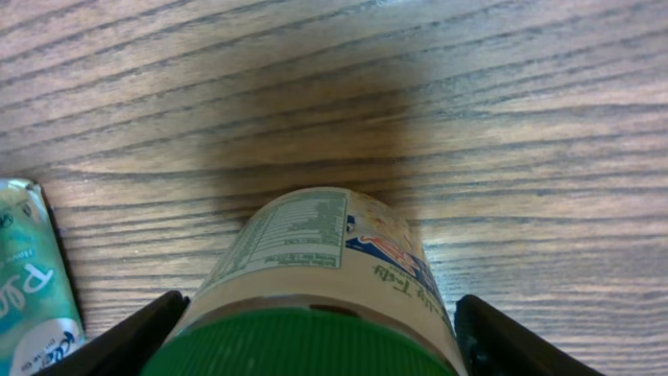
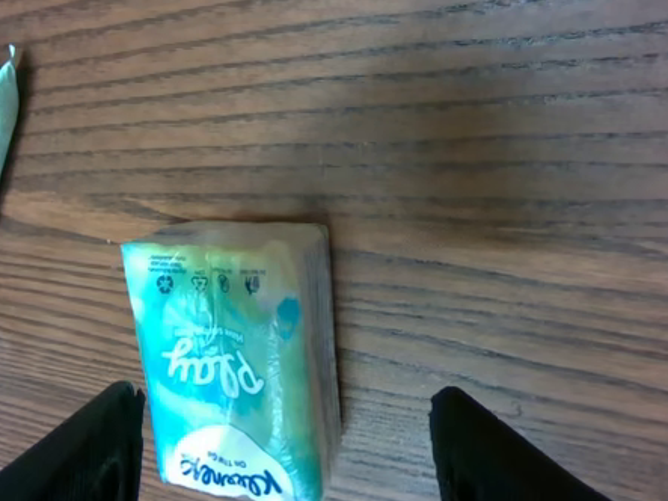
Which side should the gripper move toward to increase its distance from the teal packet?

Right

